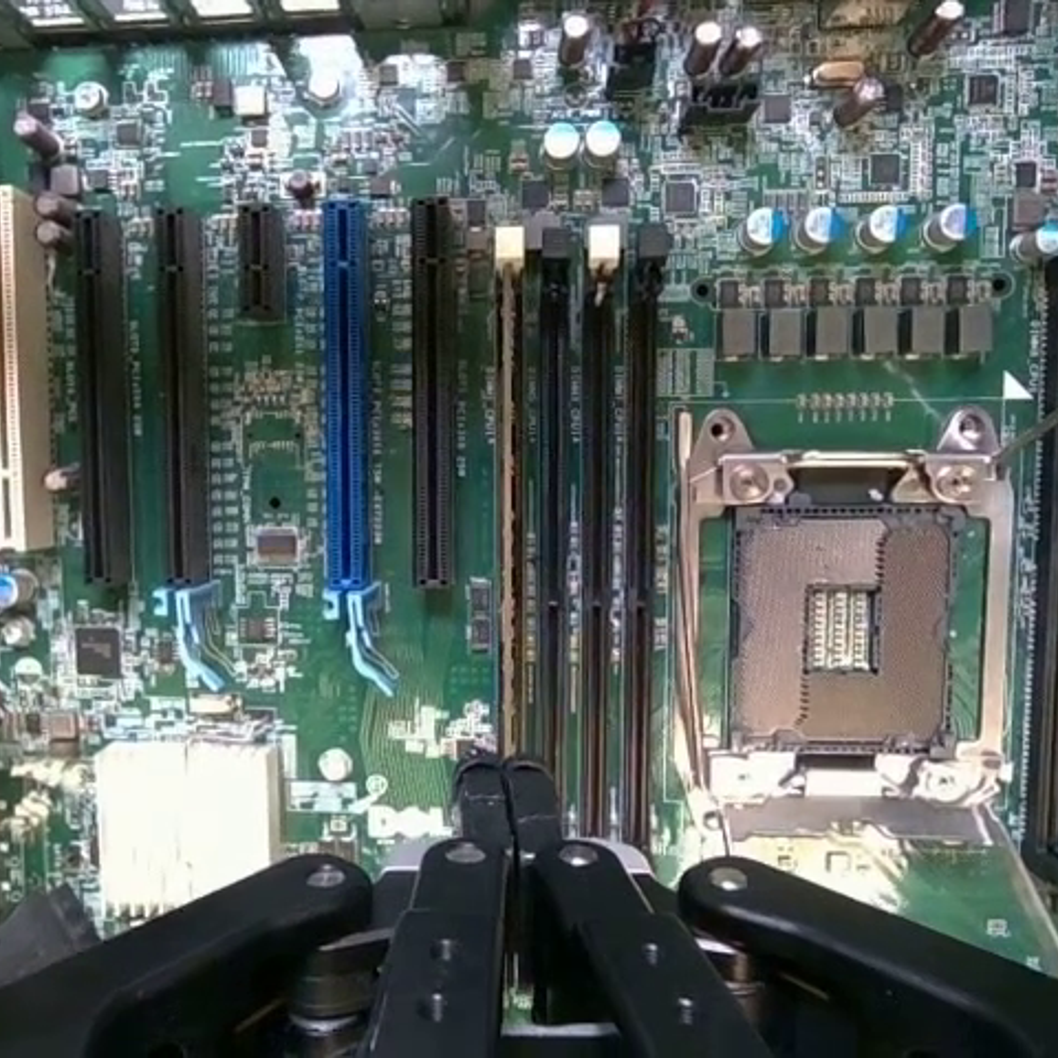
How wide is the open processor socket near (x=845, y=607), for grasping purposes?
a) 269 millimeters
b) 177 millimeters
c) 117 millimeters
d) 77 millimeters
d) 77 millimeters
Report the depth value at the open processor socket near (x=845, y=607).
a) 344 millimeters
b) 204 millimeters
b) 204 millimeters
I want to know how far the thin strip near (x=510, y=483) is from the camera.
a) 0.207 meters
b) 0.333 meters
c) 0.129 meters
a) 0.207 meters
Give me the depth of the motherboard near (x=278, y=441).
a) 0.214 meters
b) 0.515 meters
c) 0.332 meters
a) 0.214 meters
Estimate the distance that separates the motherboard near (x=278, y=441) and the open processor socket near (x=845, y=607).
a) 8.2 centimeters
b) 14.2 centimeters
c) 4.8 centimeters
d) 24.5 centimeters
b) 14.2 centimeters
